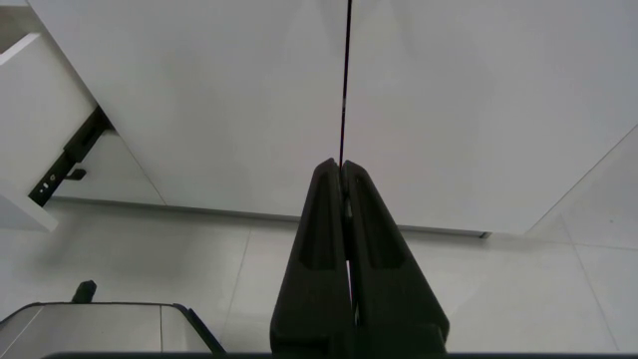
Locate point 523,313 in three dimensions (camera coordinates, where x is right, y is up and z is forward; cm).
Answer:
(40.8, -26.1, 64.6)

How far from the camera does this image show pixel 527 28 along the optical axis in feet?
1.06

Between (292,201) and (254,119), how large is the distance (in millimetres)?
200

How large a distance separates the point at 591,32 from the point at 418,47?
163 millimetres

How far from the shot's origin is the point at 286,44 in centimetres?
36.9

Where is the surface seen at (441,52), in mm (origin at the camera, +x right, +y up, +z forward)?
(134, 140, 353)

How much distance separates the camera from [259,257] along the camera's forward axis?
72.6 cm

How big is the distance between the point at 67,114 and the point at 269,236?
0.44 m

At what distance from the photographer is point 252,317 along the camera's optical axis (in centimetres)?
65.2

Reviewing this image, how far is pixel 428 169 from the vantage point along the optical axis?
49.9 cm

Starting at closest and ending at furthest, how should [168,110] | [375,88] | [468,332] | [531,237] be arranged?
[375,88] < [168,110] < [468,332] < [531,237]

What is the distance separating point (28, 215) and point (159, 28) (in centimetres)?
29.0

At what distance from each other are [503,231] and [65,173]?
735mm

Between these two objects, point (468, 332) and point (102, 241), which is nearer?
point (468, 332)

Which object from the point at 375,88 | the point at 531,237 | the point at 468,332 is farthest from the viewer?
the point at 531,237

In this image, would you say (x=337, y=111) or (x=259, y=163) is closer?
(x=337, y=111)

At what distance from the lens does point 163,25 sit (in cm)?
37.3

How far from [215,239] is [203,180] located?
0.20 m

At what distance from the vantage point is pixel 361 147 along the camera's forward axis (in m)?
0.48

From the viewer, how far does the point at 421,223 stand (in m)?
0.62

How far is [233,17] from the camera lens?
35.5 cm

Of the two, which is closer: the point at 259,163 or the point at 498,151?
the point at 498,151

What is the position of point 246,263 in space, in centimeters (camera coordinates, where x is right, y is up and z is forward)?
(-15.6, -18.1, 71.9)
